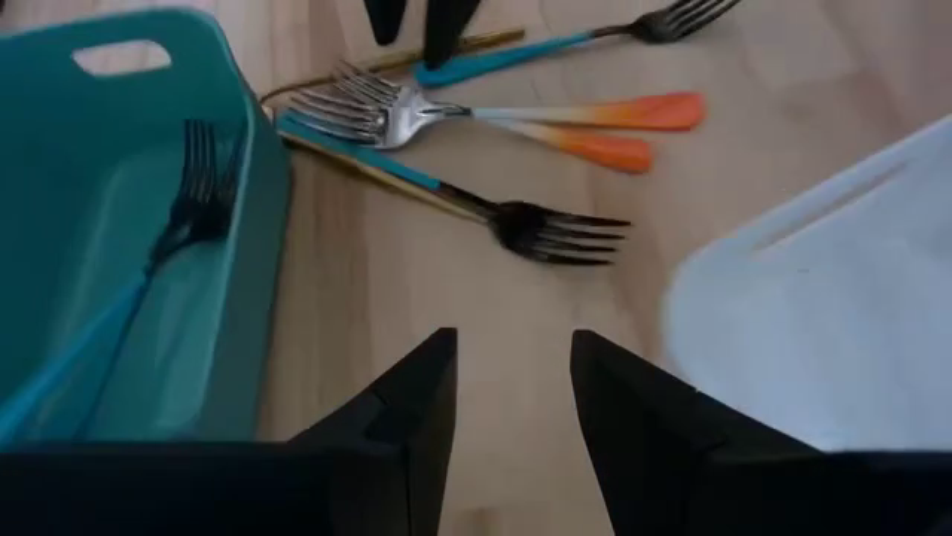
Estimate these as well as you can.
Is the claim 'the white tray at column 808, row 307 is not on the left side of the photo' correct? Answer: Yes.
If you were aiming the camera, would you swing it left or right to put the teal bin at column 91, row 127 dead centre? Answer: Left.
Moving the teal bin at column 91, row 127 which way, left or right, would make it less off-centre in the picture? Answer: Right.
